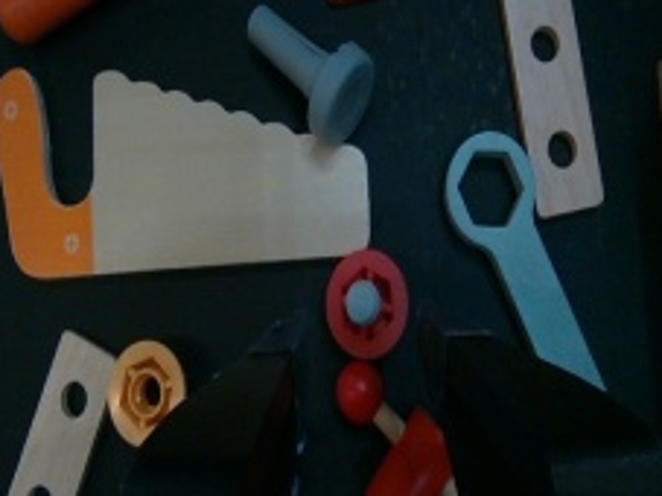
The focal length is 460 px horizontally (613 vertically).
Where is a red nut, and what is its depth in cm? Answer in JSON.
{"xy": [365, 296], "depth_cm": 16.3}
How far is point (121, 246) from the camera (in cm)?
19.8
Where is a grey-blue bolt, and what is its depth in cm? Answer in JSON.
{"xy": [313, 71], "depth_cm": 18.0}
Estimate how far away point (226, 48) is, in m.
0.21
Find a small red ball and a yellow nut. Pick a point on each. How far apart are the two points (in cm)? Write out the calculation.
Small red ball: at (357, 392), depth ≈ 18.0 cm
Yellow nut: at (144, 392), depth ≈ 19.5 cm
Offset in the image plane ≈ 9.0 cm
Depth offset = 19.5 − 18.0 = 1.5 cm
Distance = √(offset in the image plane² + depth offset²) = √(9.0² + 1.5²) = 9.1 cm
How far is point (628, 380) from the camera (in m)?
0.19
